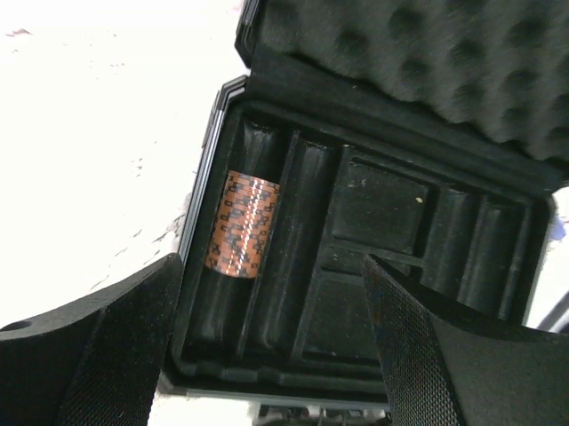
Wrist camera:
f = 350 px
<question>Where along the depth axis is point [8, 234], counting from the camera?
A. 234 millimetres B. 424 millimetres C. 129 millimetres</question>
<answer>A</answer>
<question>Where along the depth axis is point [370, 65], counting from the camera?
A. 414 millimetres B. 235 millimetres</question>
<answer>B</answer>
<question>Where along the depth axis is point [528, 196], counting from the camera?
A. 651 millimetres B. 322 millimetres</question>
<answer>B</answer>
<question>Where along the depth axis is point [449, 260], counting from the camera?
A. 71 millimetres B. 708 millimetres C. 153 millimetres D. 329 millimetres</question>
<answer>D</answer>
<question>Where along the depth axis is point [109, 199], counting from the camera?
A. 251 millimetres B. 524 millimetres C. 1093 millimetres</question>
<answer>A</answer>
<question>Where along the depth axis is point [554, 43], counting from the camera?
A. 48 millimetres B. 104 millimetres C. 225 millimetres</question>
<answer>C</answer>
